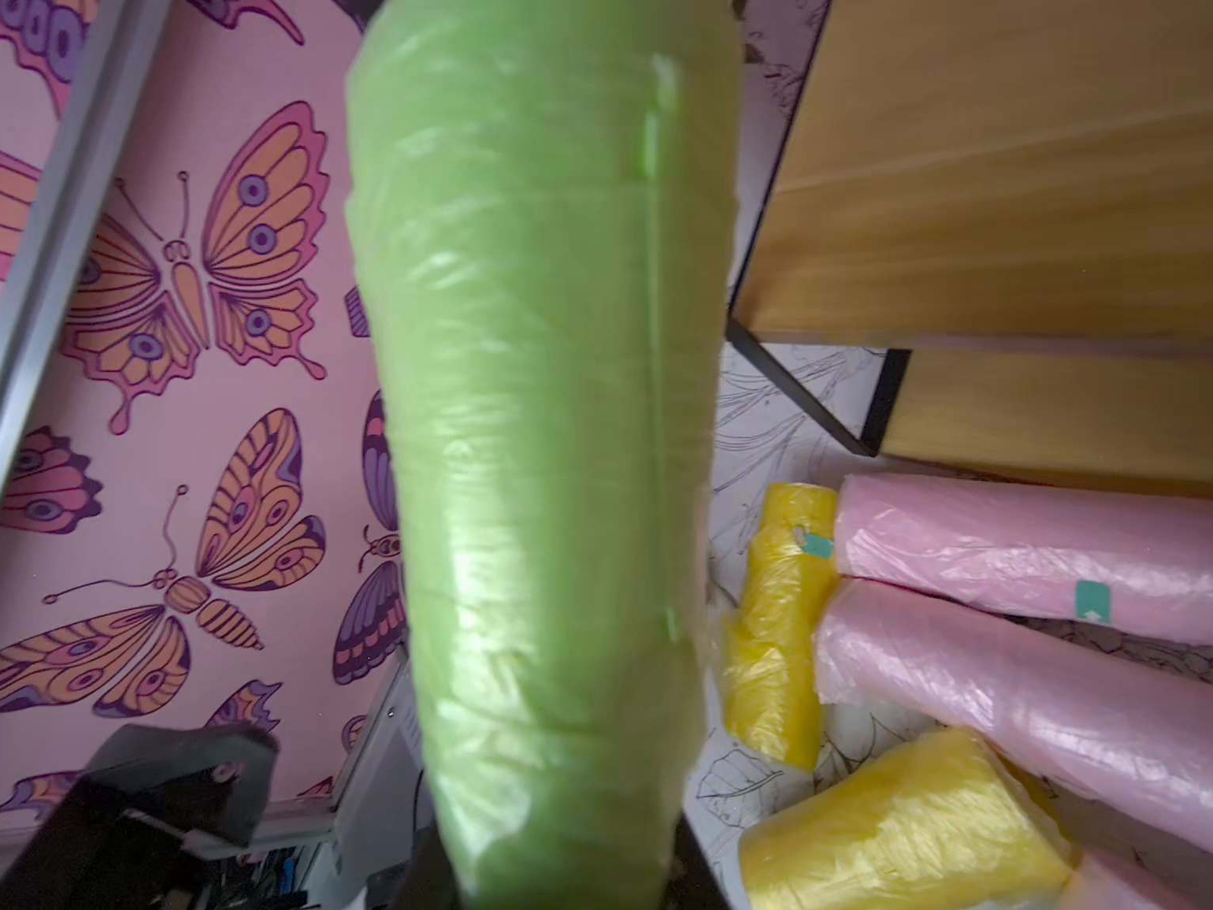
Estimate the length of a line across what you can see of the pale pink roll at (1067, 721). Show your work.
Actual size ≈ 4.9 cm
Opposite edges: (1046, 775), (1095, 651)
Size in the image = sqrt((1095 - 1046)^2 + (775 - 651)^2) = 133 px
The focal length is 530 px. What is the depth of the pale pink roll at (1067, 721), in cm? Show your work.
Depth = focal length * actual size / size in the image = 530 * 4.9 / 133 = 19.5 cm
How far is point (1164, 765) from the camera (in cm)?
18.5
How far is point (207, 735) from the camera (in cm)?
18.2
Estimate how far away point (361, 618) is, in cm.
58.9
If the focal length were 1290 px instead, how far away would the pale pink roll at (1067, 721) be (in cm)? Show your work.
Depth = focal length * actual size / size in the image = 1290 * 4.9 / 133 = 47.5 cm
